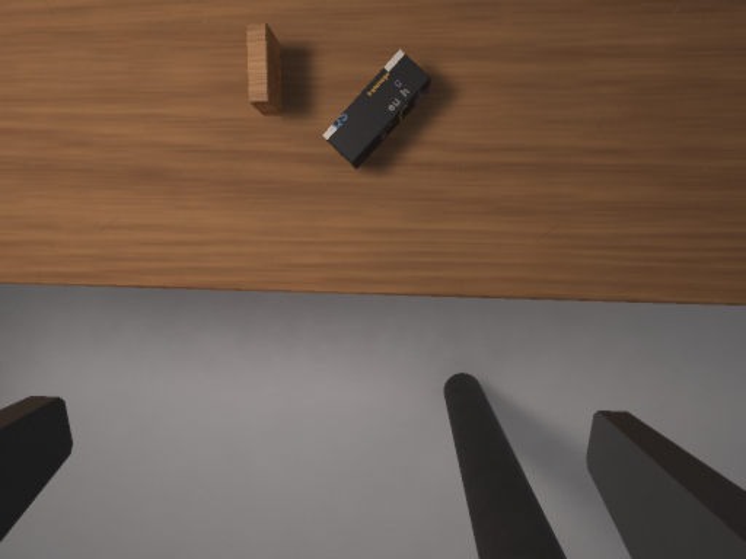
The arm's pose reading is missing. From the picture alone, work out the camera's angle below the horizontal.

84°.

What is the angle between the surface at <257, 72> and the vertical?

89°.

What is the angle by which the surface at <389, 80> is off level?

0°.

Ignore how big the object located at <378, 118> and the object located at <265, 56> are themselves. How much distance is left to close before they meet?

40 millimetres.

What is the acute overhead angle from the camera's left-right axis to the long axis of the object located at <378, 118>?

46°.

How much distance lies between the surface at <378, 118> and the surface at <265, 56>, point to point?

83 millimetres.

